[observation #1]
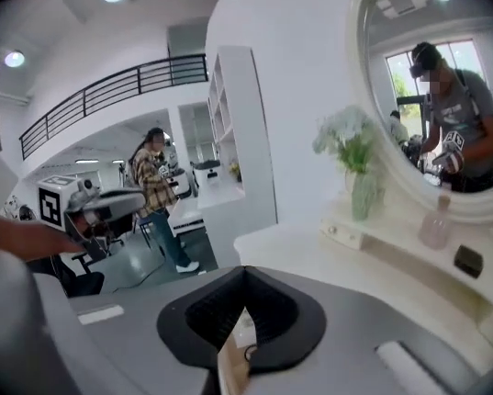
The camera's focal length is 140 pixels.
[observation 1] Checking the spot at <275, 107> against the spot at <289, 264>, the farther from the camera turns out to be the spot at <275, 107>.
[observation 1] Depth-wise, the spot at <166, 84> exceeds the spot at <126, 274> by 36.0 inches.
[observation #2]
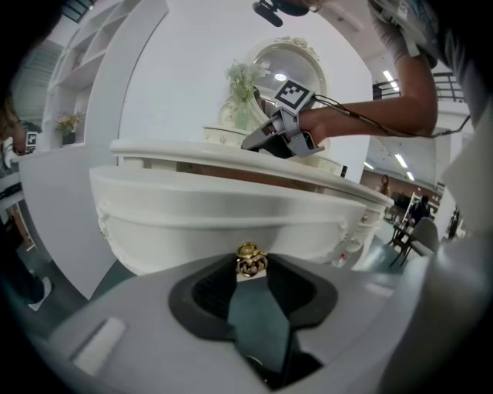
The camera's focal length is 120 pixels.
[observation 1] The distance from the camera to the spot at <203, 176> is 86.0 inches.
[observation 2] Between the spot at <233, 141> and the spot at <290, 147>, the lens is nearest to the spot at <290, 147>.
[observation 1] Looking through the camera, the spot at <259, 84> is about 34.0 inches away.
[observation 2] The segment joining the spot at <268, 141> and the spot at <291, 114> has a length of 3.6 inches.
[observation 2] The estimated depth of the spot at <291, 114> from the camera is 7.3 inches.
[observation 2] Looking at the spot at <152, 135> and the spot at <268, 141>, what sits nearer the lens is the spot at <268, 141>.
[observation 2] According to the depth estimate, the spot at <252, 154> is 7.3 inches from the camera.
